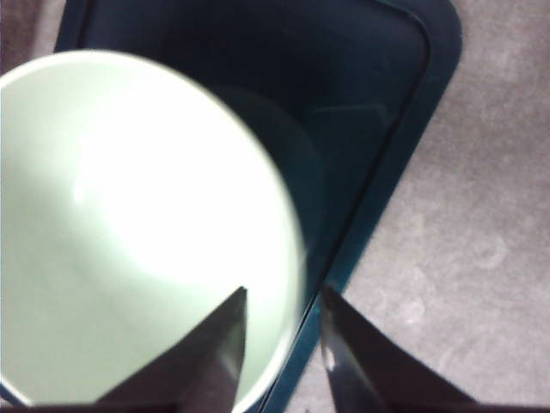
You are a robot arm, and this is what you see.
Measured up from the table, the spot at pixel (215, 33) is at 0.000 metres.
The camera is 0.169 metres above the table.
